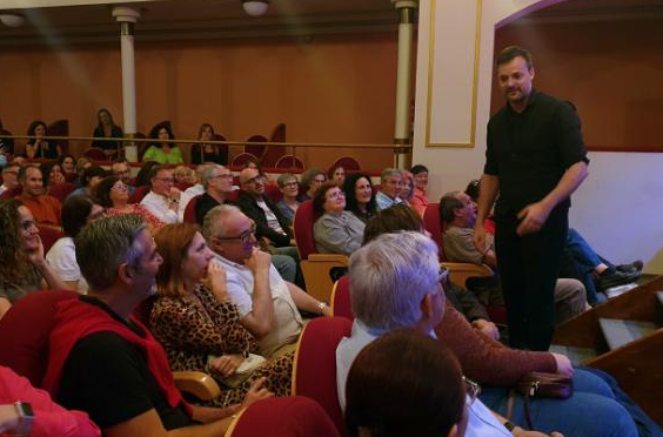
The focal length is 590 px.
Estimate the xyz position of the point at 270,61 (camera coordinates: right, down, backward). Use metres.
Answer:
(-0.91, -2.37, -8.84)

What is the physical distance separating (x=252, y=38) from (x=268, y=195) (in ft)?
14.2

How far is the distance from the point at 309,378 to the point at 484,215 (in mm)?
1653

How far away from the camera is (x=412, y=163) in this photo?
6365 millimetres

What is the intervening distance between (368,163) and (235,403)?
23.6ft

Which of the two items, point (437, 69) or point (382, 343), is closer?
point (382, 343)

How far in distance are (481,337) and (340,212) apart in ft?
7.45

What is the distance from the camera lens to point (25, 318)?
1438mm

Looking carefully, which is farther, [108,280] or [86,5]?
[86,5]

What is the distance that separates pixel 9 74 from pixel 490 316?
32.1 feet

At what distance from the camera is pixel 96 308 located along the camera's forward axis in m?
1.37

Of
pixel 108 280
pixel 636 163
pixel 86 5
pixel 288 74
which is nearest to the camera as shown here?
pixel 108 280

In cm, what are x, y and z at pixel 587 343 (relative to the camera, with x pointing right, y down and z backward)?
(142, 70, -327)

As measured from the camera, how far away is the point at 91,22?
8.84m

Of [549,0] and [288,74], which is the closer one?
[549,0]

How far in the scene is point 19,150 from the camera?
32.5 feet

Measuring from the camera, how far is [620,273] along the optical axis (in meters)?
4.15

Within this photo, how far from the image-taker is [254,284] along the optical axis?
83.1 inches

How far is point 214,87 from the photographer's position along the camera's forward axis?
9160 millimetres

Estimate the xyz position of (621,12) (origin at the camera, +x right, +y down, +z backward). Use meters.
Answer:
(3.55, -2.53, -7.27)

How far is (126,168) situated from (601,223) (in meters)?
4.65

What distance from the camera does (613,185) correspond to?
566 centimetres

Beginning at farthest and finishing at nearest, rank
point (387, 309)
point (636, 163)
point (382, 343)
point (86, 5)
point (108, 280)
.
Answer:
point (86, 5)
point (636, 163)
point (108, 280)
point (387, 309)
point (382, 343)
